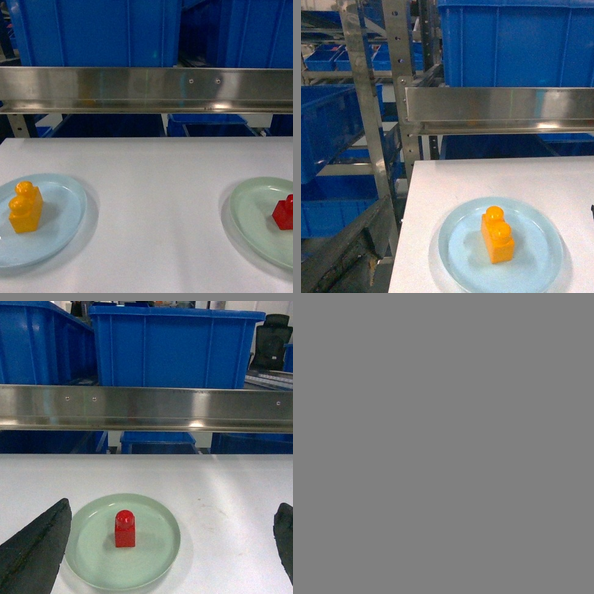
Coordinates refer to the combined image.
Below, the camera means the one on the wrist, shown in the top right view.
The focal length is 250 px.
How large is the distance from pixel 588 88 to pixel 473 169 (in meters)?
0.30

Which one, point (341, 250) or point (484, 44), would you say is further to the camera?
point (484, 44)

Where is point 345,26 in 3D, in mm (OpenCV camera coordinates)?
(-205, -245, 523)

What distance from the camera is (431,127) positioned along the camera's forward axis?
544mm

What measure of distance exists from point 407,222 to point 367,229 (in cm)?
36.0

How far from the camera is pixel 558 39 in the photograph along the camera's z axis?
0.45 metres

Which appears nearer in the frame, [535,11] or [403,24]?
[535,11]

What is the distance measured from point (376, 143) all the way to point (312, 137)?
14.8 centimetres

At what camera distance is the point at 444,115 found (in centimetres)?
51.3

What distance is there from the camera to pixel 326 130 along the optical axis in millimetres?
680

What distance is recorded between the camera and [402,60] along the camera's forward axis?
589 mm

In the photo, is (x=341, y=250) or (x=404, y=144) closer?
(x=341, y=250)

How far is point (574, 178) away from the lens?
0.51 meters

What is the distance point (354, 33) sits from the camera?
528 millimetres

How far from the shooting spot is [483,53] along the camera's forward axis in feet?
1.54

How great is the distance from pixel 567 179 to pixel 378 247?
1.671 feet

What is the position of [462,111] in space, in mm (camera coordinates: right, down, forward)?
(30, -73, 508)
